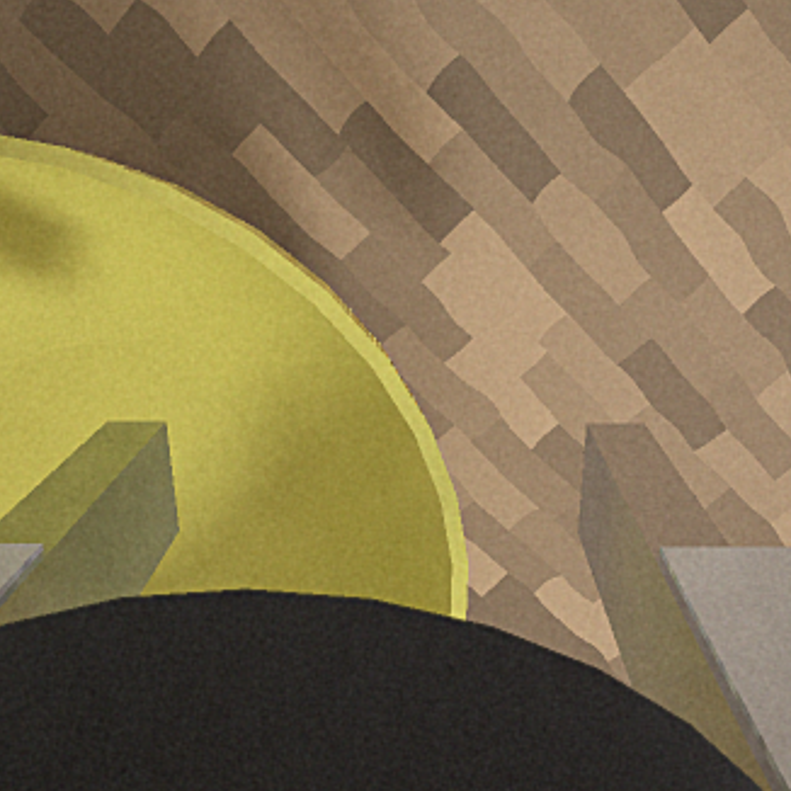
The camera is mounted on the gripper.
The bowl at (52, 333) is located 3.4 in from the end effector's fingertips.
The camera is separated from the spot at (161, 37) by 5.7 in.
To center on the spot at (299, 299), the arm must translate left.
